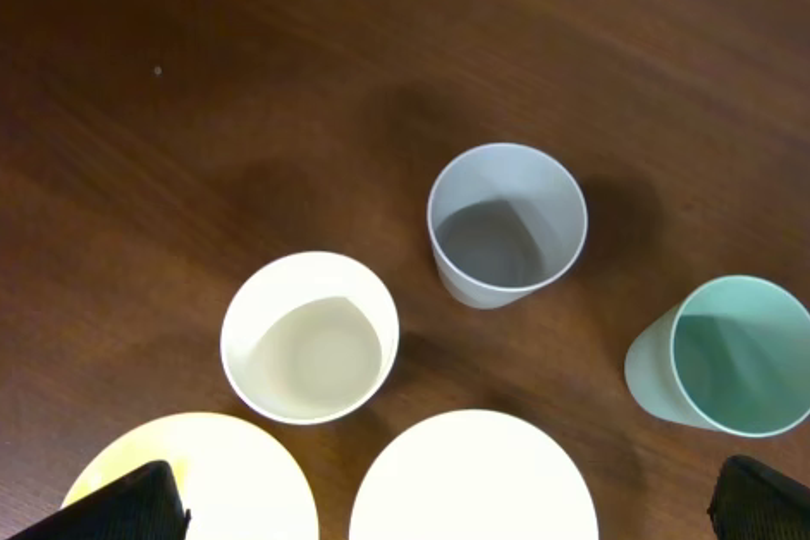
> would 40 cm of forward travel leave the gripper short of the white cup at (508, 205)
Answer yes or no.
No
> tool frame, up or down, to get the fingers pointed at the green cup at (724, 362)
down
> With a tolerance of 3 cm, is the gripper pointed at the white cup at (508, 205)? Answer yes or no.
No
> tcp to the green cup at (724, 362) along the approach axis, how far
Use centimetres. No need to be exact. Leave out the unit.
21
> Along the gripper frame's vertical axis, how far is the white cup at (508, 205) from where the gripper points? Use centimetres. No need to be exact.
3 down
